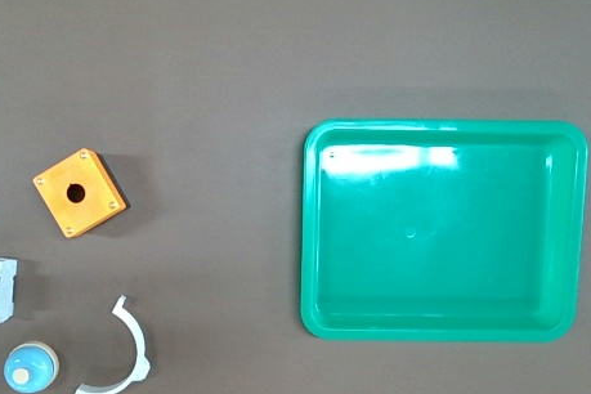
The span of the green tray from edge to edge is 335 millimeters.
